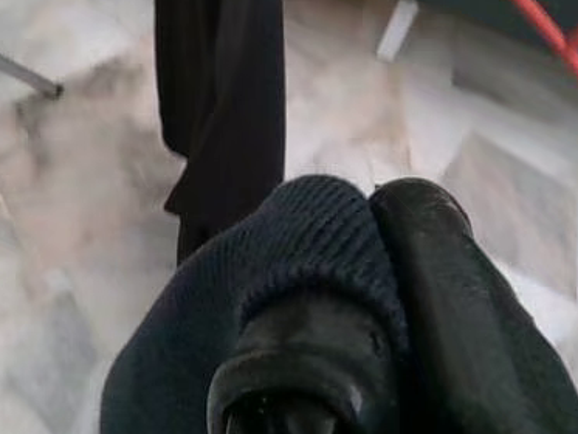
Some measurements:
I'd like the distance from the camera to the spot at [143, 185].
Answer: 100.7 cm
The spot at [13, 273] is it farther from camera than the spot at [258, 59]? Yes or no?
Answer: Yes
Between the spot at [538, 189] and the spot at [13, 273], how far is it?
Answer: 93.0 cm
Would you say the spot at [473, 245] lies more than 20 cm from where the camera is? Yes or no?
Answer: No
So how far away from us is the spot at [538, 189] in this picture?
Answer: 120.6 cm
